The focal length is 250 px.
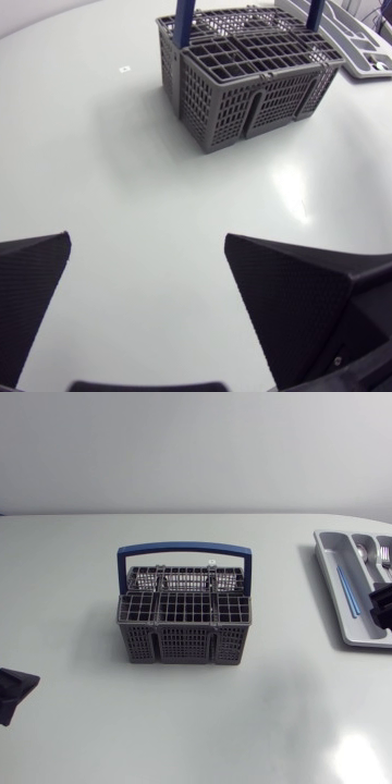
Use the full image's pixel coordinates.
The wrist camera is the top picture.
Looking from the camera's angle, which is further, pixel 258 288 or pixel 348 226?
pixel 348 226

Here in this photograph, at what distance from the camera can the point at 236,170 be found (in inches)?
12.09

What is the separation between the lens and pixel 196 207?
28.2 centimetres

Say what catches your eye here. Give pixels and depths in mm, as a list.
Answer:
- basket (250,81): 210 mm

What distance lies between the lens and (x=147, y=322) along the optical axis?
0.747 feet

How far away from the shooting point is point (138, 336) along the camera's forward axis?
8.68 inches

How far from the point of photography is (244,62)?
21.5 cm

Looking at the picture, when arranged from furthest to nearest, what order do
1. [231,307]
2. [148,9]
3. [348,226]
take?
[148,9] > [348,226] > [231,307]

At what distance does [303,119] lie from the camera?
355 millimetres

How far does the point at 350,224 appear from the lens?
29.5cm

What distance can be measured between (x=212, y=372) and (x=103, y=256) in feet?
0.58

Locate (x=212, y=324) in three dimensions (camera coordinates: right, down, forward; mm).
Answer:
(22, 133, 235)

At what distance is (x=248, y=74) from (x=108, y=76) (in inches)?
10.21

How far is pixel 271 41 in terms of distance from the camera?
0.26 metres

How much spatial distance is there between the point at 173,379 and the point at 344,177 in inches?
13.39

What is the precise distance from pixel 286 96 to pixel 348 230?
0.19 metres

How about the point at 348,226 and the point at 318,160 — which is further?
the point at 318,160

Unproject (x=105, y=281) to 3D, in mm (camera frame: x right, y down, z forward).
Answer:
(-93, 93, 239)
